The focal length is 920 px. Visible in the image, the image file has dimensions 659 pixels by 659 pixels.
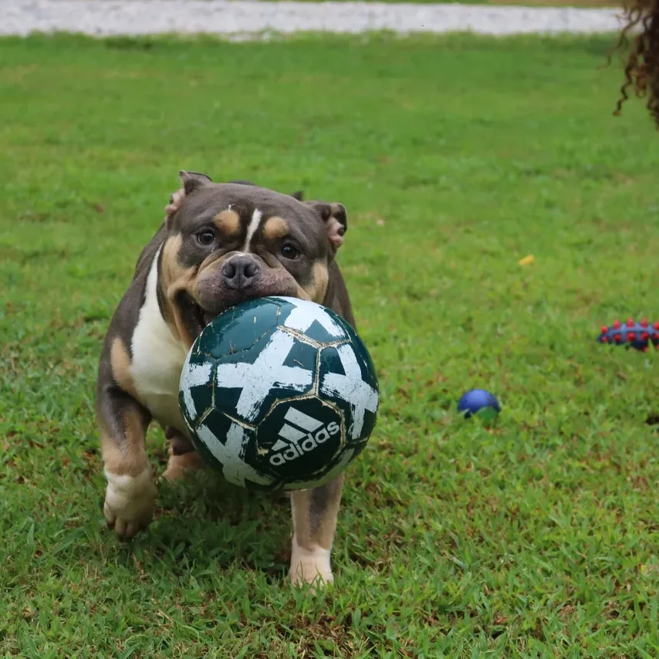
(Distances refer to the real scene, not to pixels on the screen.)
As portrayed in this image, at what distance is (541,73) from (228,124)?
9.13 meters

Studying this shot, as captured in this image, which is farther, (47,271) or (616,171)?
(616,171)

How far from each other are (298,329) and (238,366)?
24 centimetres

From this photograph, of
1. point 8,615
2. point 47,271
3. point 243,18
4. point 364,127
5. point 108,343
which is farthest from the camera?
point 243,18

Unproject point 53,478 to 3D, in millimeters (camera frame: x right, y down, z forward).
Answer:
(-1253, 675, 4156)

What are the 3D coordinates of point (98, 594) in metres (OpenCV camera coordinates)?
(-0.84, 0.96, 3.32)

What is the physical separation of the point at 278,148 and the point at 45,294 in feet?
19.6

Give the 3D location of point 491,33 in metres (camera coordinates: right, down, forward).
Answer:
(4.33, -7.90, 24.42)

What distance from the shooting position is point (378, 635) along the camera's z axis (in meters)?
3.21

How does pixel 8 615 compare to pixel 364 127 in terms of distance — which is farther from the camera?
pixel 364 127

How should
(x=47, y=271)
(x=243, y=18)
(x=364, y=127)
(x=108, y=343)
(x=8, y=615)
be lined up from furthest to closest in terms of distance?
(x=243, y=18)
(x=364, y=127)
(x=47, y=271)
(x=108, y=343)
(x=8, y=615)

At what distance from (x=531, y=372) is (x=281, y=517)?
2.17m

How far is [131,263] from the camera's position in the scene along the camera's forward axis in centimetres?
714

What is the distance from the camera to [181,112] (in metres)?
14.0

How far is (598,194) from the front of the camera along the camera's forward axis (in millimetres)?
10289

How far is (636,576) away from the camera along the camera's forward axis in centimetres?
362

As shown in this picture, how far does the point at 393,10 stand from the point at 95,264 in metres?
22.0

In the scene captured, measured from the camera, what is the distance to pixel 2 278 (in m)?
6.66

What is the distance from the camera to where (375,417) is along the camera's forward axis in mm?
3320

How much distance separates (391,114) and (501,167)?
3.78 meters

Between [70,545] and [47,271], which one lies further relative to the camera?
[47,271]

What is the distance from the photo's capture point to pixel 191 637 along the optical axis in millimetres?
3139

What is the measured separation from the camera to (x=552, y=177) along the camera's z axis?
11.1 metres
